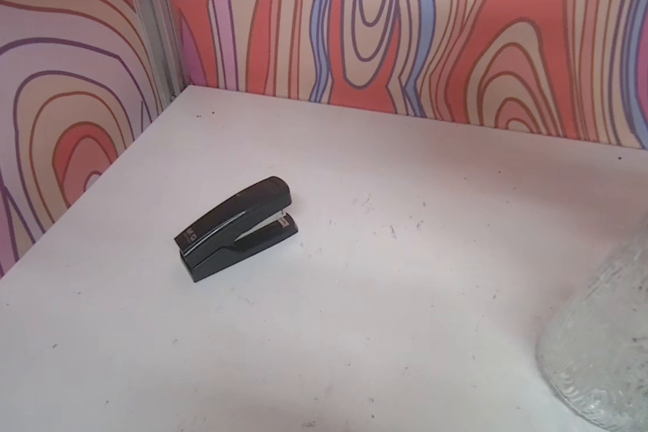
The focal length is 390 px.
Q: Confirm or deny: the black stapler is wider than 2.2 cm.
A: Yes
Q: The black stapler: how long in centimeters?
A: 9.7
